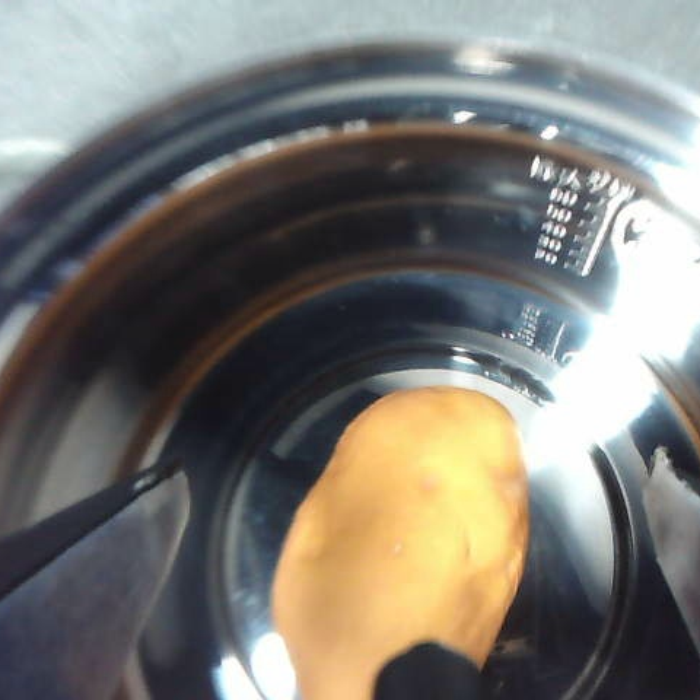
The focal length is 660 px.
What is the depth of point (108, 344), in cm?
17.8
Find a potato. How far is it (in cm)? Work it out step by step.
Position in the image: (404, 546)
Edge pixels: (400, 391), (400, 652)
Size in pixels = 652 - 391 = 261 px
Actual size ~ 6.3 cm
Depth = focal length * actual size / size in pixels = 660 * 6.3 / 261 = 15.9 cm
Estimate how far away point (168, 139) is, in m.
0.162
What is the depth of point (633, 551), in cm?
20.8
